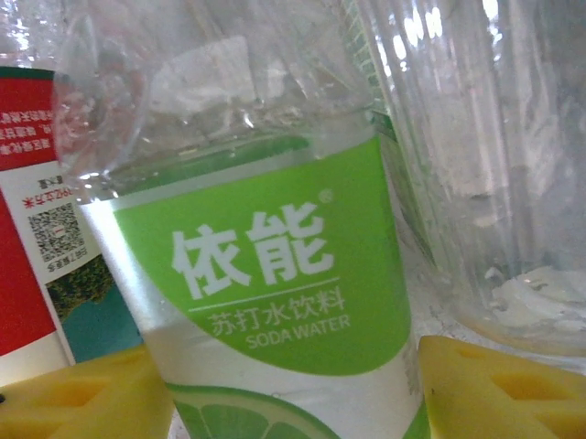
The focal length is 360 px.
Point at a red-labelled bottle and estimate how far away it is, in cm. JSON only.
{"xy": [28, 182], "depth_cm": 6.6}
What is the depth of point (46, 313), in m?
0.07
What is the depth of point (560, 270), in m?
0.11
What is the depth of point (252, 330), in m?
0.06
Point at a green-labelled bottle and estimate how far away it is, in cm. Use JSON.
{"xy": [276, 265], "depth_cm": 5.7}
